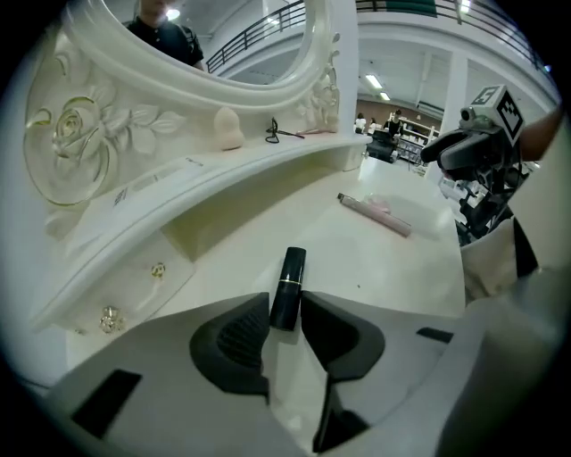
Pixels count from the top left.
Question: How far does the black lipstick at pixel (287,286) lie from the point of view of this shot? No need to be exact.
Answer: Its depth is about 12 centimeters.

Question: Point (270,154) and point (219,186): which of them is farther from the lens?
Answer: Point (270,154) is the farther one.

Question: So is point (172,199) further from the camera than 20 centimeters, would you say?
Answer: no

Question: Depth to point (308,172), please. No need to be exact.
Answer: It's about 32 centimeters away.

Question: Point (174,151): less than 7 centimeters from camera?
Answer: no

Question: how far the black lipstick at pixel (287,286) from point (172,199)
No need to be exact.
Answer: That's roughly 12 centimeters.

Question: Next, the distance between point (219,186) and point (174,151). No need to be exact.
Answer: Looks like 12 centimeters.

